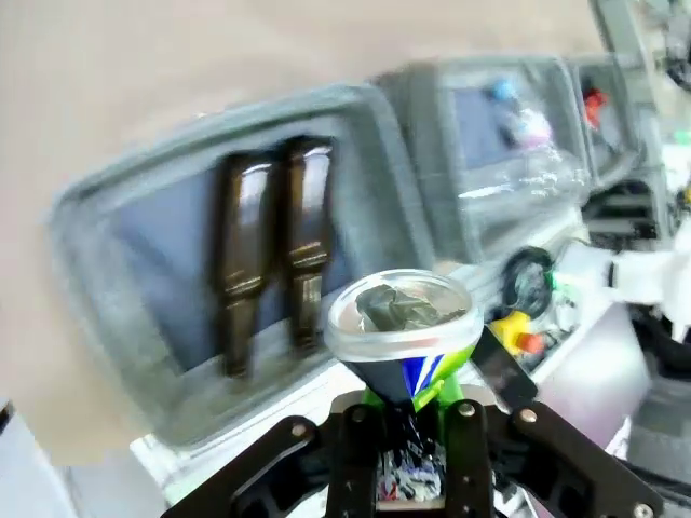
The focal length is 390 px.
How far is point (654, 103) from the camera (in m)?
1.33
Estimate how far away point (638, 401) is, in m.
0.89
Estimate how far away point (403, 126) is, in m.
0.39
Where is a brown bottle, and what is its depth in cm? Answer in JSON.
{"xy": [308, 153], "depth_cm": 33.2}
